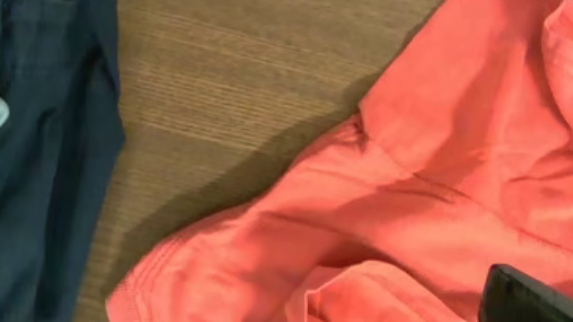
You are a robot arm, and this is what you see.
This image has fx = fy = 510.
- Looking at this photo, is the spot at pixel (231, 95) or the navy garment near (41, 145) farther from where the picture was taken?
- The spot at pixel (231, 95) is deeper.
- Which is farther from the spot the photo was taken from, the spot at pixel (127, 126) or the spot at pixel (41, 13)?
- The spot at pixel (127, 126) is more distant.
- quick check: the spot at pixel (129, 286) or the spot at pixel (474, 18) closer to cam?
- the spot at pixel (129, 286)
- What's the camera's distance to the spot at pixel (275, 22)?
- The depth is 29.2 cm.
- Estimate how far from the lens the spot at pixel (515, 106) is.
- The camera is 30.2 cm from the spot at pixel (515, 106).
